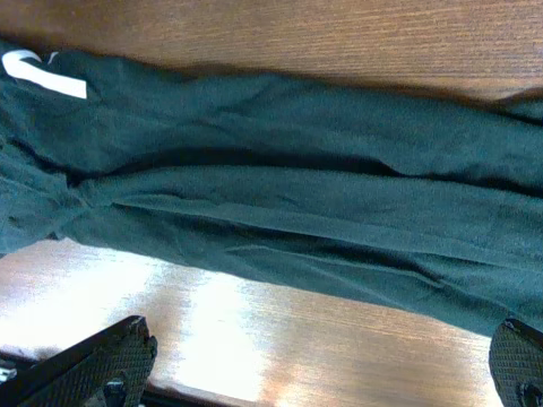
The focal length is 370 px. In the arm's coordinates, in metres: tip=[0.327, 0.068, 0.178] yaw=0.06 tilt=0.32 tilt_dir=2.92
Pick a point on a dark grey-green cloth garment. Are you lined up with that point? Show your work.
Dark grey-green cloth garment: at (472, 216)
Going straight down, the gripper lands at: (401, 169)
Error right in the image ~ 0.049 m
Error up in the image ~ -0.027 m
Image right, in the arm's axes = (cos(yaw), sin(yaw)) = (cos(0.06), sin(0.06)) = (0.998, 0.060)
Image up, in the arm's axes = (-sin(yaw), cos(yaw)) = (-0.060, 0.998)
Move = error right * image right + error up * image up = 0.049 * (0.998, 0.060) + (-0.027) * (-0.060, 0.998) = (0.051, -0.024) m
Target = tip + move = (0.327, 0.068) + (0.051, -0.024) = (0.378, 0.044) m
Distance to move = sqrt(0.051**2 + (-0.024)**2) = 0.056 m
Lined up (within 0.02 m)? 0.056 >= 0.02, so no
